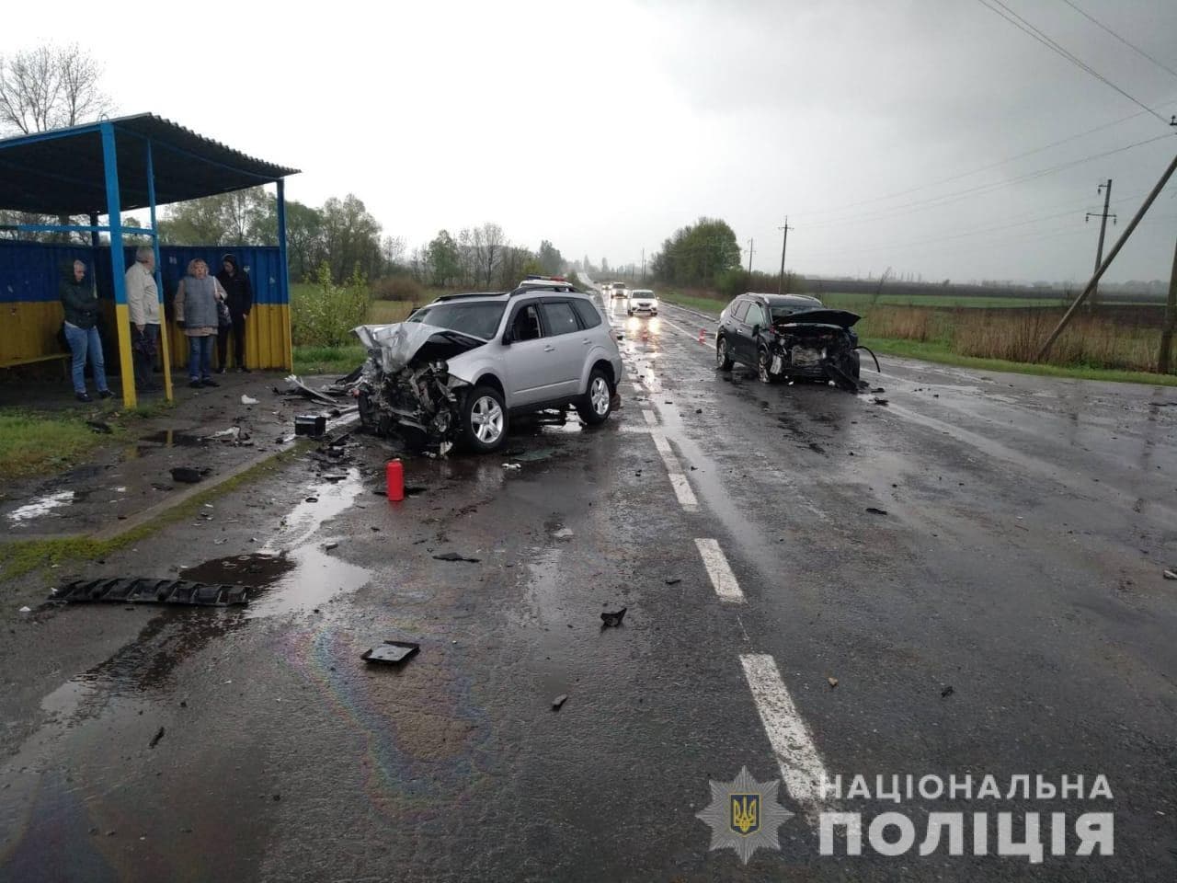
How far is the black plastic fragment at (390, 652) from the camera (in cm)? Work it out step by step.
Edge pixels: (362, 653), (418, 653)
Real size ~ 31.0 cm
Apparent size = 418 - 362 = 56 px
Focal length ~ 790 px
Distance from the camera = focal length * real size / apparent size = 790 * 31.0 / 56 = 437.3 cm
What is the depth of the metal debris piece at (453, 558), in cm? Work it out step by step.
Edge pixels: (432, 556), (480, 559)
Real size ~ 37.1 cm
Apparent size = sqrt((480 - 432)**2 + (559 - 556)**2) = 48 px
Distance from the camera = focal length * real size / apparent size = 790 * 37.1 / 48 = 610.6 cm
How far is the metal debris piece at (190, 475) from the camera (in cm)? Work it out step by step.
Edge pixels: (169, 471), (210, 474)
Real size ~ 40.4 cm
Apparent size = sqrt((210 - 169)**2 + (474 - 471)**2) = 41 px
Distance from the camera = focal length * real size / apparent size = 790 * 40.4 / 41 = 778.4 cm
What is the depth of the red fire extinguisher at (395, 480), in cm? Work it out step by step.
Edge pixels: (394, 458), (395, 502)
Real size ~ 43.0 cm
Apparent size = sqrt((395 - 394)**2 + (502 - 458)**2) = 44 px
Distance from the camera = focal length * real size / apparent size = 790 * 43.0 / 44 = 772.0 cm
